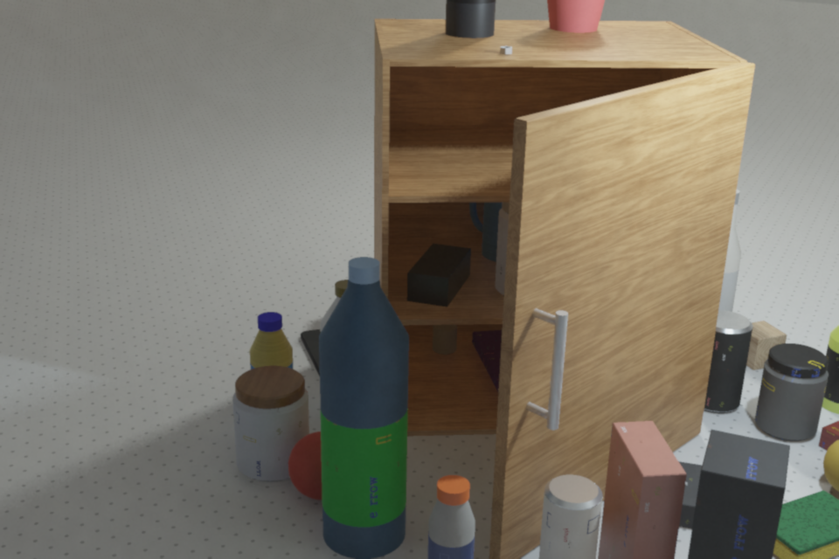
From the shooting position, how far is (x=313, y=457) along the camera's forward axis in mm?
1102

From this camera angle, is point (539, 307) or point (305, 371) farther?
point (305, 371)

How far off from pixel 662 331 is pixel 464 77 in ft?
1.513

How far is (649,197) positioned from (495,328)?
537mm

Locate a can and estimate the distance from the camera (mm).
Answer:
(728,362), 1297 mm

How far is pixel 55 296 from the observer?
163.1cm

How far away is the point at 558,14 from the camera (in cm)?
126.2

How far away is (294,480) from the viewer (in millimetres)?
1114

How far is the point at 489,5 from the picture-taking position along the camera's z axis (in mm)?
1206

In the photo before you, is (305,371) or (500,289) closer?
(500,289)

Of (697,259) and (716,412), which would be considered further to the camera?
(716,412)

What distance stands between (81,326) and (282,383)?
20.52 inches

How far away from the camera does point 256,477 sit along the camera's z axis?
3.805 feet

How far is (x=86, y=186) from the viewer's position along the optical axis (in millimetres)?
2156

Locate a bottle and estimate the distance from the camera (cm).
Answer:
[364,418], 97.9 cm

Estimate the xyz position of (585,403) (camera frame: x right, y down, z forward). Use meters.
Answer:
(0.171, 0.129, 1.049)

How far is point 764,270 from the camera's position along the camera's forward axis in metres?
1.795

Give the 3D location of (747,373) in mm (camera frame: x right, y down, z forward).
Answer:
(464, 133, 1436)

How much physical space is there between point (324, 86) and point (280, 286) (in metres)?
1.551
